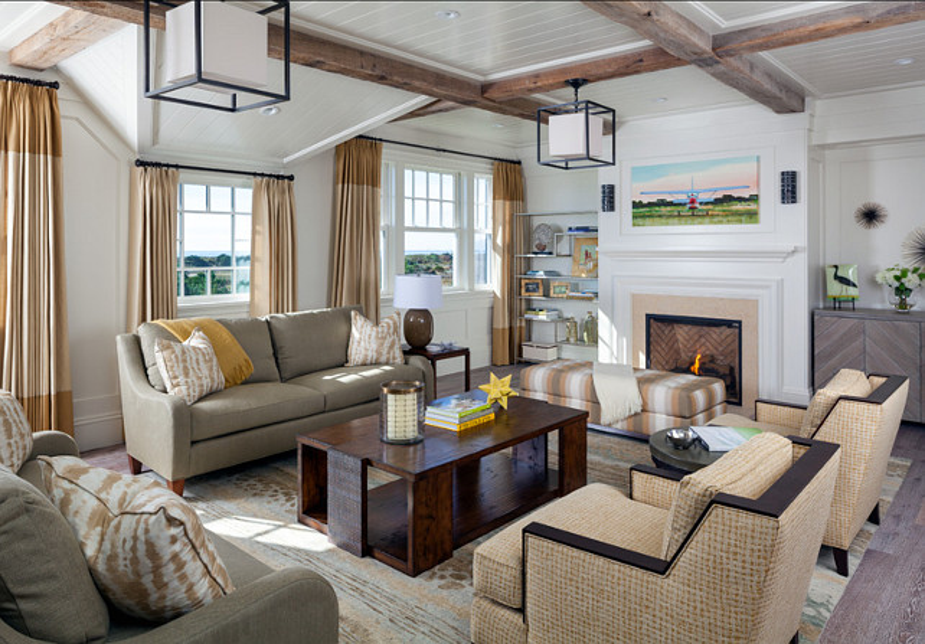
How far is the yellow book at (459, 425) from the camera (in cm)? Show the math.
Edges: (424, 423), (494, 418)
Physical size: about 34.5 cm
Apparent size = sqrt((494 - 424)^2 + (423 - 418)^2) = 70 px
Focal length: about 670 px
Distance = focal length * physical size / apparent size = 670 * 34.5 / 70 = 330.2 cm
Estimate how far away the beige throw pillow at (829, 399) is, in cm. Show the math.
Edges: (798, 431), (869, 379)
Physical size: about 36.8 cm
Apparent size = sqrt((869 - 798)^2 + (431 - 379)^2) = 88 px
Distance = focal length * physical size / apparent size = 670 * 36.8 / 88 = 280.2 cm
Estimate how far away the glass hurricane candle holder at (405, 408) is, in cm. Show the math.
Edges: (402, 380), (402, 444)
Physical size: about 28.6 cm
Apparent size = 444 - 380 = 64 px
Distance = focal length * physical size / apparent size = 670 * 28.6 / 64 = 299.4 cm
